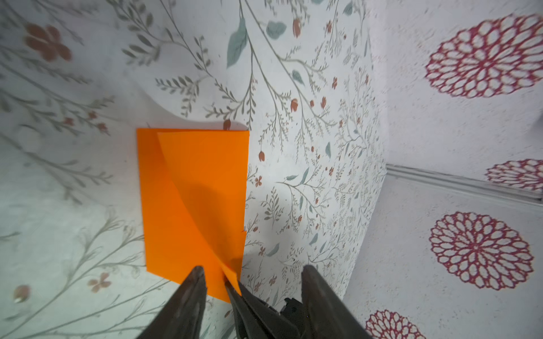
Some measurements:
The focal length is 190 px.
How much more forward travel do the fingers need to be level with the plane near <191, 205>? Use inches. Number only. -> 2.4
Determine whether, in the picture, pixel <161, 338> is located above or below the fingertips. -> below
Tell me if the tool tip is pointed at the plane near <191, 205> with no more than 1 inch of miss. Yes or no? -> no
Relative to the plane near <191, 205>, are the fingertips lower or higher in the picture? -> lower
